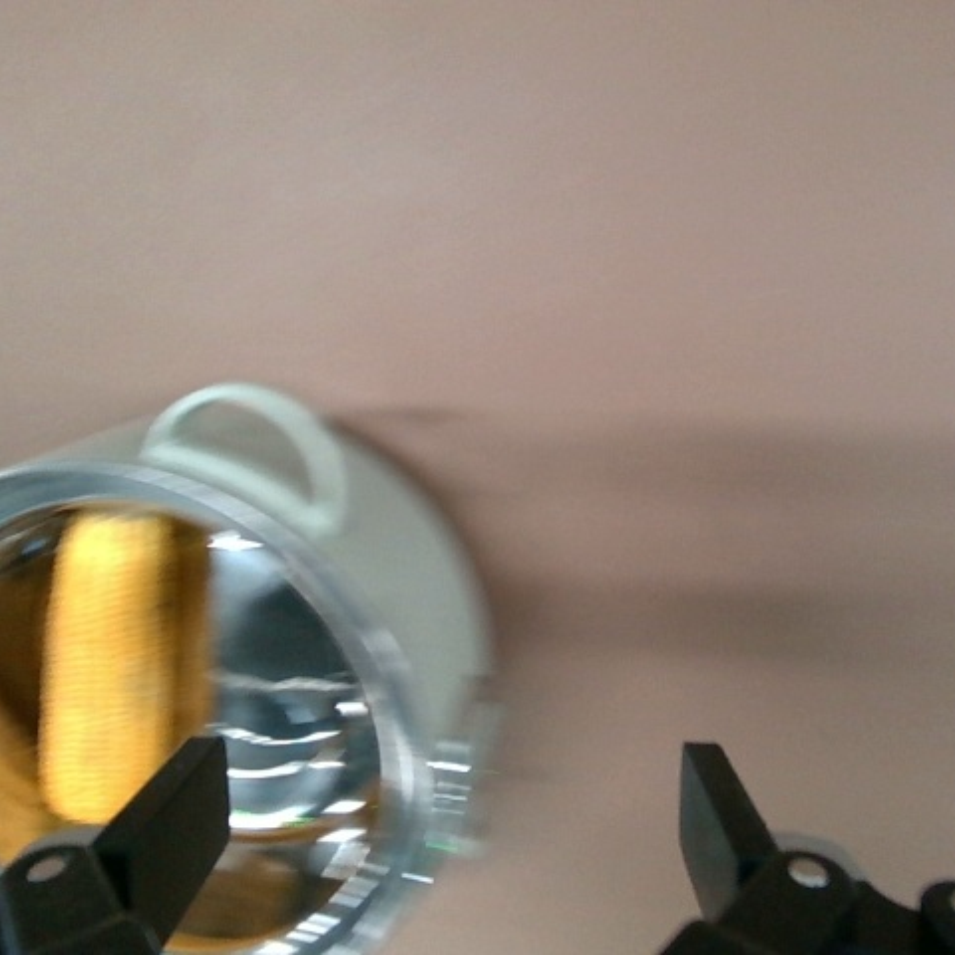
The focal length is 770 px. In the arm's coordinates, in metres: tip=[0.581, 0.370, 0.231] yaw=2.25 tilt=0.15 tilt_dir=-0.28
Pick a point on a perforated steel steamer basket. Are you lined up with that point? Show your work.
Perforated steel steamer basket: at (351, 631)
Spot straight below the gripper: (541, 507)
Offset right in the picture ≈ -0.059 m
Offset up in the picture ≈ -0.016 m
Picture right, in the arm's axes = (cos(yaw), sin(yaw)) = (cos(2.25), sin(2.25)) = (-0.628, 0.778)
Picture up, in the arm's axes = (-sin(yaw), cos(yaw)) = (-0.778, -0.628)
Move = offset right × picture right + offset up × picture up = -0.059 × (-0.628, 0.778) + (-0.016) × (-0.778, -0.628) = (0.050, -0.036) m
Target = tip + move = (0.581, 0.370) + (0.050, -0.036) = (0.631, 0.334) m
Distance to move = √(0.050² + (-0.036)²) = 0.062 m
Lined up (within 0.02 m)? 0.062 ≥ 0.02, so no
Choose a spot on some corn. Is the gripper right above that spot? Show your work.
Corn: at (112, 657)
Spot straight below the gripper: (541, 507)
Offset right in the picture ≈ -0.172 m
Offset up in the picture ≈ -0.043 m
Picture right, in the arm's axes = (cos(yaw), sin(yaw)) = (cos(2.25), sin(2.25)) = (-0.628, 0.778)
Picture up, in the arm's axes = (-sin(yaw), cos(yaw)) = (-0.778, -0.628)
Move = offset right × picture right + offset up × picture up = -0.172 × (-0.628, 0.778) + (-0.043) × (-0.778, -0.628) = (0.141, -0.107) m
Target = tip + move = (0.581, 0.370) + (0.141, -0.107) = (0.722, 0.263) m
Distance to move = √(0.141² + (-0.107)²) = 0.177 m
Lined up (within 0.02 m)? 0.177 ≥ 0.02, so no
